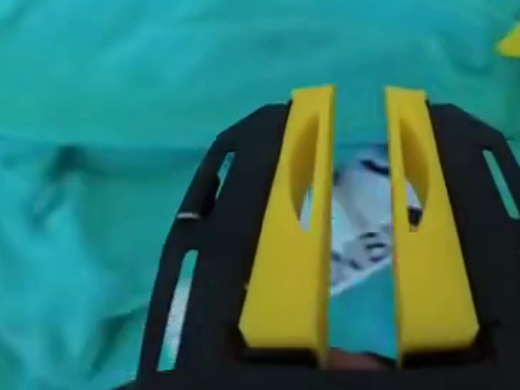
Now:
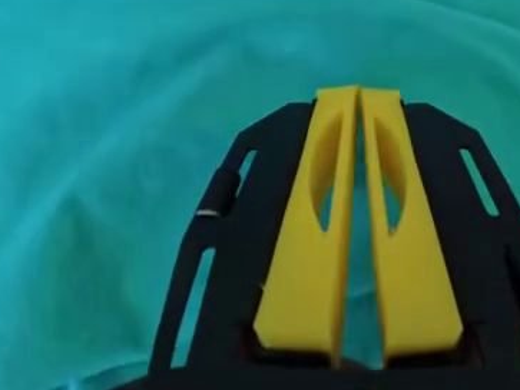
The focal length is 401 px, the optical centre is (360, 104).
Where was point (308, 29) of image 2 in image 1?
out of view
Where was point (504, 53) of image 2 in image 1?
out of view
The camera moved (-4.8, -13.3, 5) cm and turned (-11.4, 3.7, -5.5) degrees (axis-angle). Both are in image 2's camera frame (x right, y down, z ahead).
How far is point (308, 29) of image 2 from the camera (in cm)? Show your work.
Match in image 1: out of view, so can't triangulate
Depth ≈ 24.1 cm
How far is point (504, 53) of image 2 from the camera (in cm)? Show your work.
Match in image 1: out of view, so can't triangulate
Depth ≈ 29.3 cm
